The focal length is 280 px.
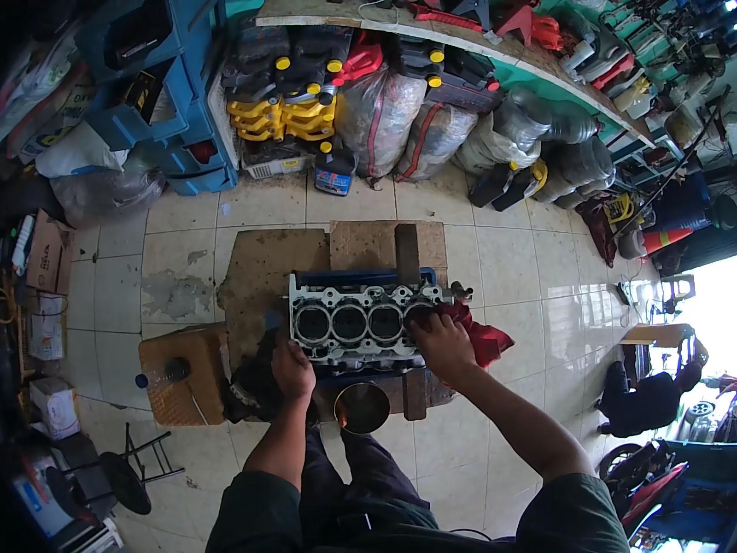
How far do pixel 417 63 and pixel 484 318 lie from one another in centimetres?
124.9

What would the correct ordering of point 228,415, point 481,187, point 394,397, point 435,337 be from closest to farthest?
point 435,337
point 228,415
point 394,397
point 481,187

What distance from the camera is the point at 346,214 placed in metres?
1.383

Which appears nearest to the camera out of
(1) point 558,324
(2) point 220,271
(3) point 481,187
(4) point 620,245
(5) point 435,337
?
(5) point 435,337

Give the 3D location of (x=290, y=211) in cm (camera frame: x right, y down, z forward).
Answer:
(-38.3, -31.2, 131.3)

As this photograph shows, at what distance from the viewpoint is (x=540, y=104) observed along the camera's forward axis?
1101 mm

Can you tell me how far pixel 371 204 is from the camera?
140.6cm

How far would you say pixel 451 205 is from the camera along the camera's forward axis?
1498 millimetres

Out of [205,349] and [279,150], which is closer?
[205,349]

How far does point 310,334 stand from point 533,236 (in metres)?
1.603

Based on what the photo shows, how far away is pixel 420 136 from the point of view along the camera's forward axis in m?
1.184

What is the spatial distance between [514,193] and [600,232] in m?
1.185

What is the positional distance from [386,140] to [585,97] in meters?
0.912

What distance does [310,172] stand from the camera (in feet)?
4.349

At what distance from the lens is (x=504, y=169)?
1342mm

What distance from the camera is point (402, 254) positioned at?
2.423 ft

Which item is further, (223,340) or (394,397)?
(394,397)

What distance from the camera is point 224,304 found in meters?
0.813

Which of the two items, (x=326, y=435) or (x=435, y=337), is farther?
(x=326, y=435)

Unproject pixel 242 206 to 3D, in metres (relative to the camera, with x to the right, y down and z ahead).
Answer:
(-0.627, -0.341, 1.277)

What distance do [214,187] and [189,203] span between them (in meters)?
0.169

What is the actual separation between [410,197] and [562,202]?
1.246 meters

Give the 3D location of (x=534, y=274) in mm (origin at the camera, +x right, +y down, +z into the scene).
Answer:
(1037, -13, 1560)
